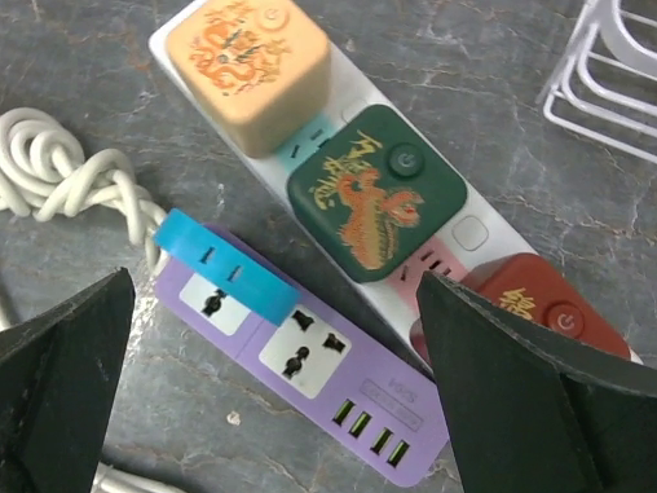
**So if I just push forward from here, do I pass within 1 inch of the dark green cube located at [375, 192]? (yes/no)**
No.

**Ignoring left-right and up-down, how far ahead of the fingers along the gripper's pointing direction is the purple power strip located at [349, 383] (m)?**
0.014 metres.

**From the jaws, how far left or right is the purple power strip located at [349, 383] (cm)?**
3.4 centimetres to the right.

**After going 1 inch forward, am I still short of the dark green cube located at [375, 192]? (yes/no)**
Yes.

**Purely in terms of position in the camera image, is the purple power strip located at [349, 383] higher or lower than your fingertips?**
Lower.

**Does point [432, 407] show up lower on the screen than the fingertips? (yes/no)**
Yes.

